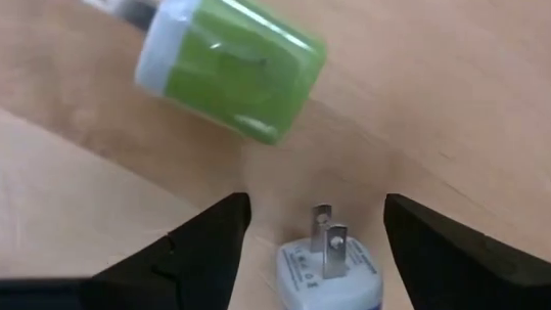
Looking at this photo, what's the depth of the point at (510,52)? Answer in mm.

Approximately 94mm.

I'd like the distance from the camera to the point at (42,114). Answer in mm.

Approximately 91mm.

How far does the camera sit from the point at (89,90)? Answer in mm.

Approximately 90mm.

How far does the point at (415,219) lie from the point of view of this shot? Answer in mm.

Approximately 84mm.

How far does the point at (42,114) sit from the point at (415,219)? Answer in mm.

Approximately 103mm.

What depth would a depth sensor at the camera report for the point at (480,187)? Answer in mm.

Approximately 108mm.

Guess how far the point at (416,64) is from the lens. Answer in mm.

Approximately 94mm.

